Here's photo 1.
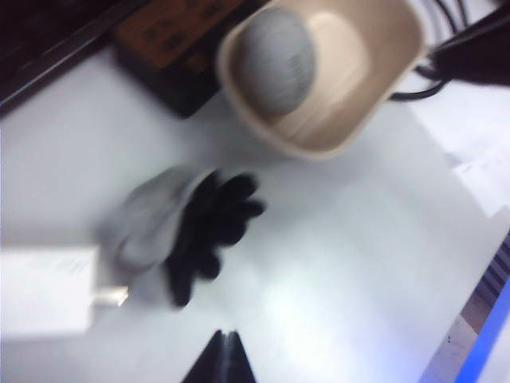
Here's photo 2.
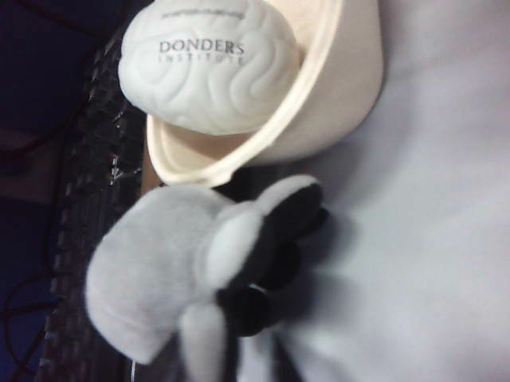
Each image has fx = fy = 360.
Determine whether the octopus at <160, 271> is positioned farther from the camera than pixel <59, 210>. no
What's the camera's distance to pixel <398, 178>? 11.7 cm
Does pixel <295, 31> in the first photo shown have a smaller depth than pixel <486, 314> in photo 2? no
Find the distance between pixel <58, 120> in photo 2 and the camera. 36.6 cm
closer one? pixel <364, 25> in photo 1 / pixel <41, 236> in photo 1 pixel <41, 236> in photo 1
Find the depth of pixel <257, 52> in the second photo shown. 13.1 cm
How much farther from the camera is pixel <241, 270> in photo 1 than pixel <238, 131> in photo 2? 10.8 cm
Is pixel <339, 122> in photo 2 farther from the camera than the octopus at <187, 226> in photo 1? no
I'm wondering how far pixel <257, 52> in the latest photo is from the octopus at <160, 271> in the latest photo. 8.3 cm
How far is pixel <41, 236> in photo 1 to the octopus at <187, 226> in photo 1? 10.1 cm
